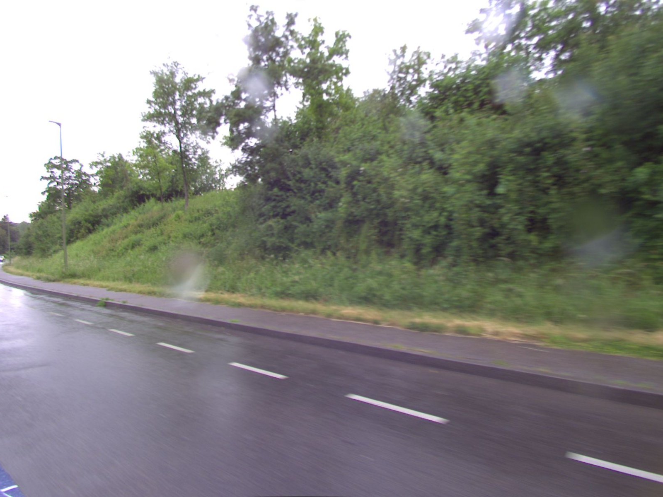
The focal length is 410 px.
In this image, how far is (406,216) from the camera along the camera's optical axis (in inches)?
427

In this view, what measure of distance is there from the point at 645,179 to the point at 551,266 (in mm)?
2041

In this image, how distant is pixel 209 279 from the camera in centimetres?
1373

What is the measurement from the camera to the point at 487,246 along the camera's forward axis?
918 cm

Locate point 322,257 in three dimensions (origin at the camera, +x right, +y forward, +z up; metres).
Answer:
(-0.27, 12.13, -0.27)

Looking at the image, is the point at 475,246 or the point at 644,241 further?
the point at 475,246

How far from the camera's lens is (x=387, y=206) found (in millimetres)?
11602

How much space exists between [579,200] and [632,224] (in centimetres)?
97

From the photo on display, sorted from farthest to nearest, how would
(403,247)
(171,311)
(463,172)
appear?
(403,247), (463,172), (171,311)

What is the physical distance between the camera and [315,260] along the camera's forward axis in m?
12.2

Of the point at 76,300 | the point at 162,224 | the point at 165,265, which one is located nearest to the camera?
the point at 76,300

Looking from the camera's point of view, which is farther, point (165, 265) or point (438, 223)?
point (165, 265)

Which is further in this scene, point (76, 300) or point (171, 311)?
point (76, 300)

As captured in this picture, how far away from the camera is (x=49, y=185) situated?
41.6 m

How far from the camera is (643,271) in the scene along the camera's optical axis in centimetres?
763

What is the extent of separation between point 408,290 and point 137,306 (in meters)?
7.03

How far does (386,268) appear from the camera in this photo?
9986mm

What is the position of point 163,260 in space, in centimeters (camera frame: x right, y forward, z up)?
(-714, 1710, -50)

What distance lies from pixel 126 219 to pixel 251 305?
2818cm

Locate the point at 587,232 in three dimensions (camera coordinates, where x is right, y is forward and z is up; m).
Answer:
(5.08, 8.61, 0.32)

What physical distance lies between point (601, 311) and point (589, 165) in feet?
9.48

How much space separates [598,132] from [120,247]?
73.5ft

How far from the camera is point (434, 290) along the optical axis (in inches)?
337
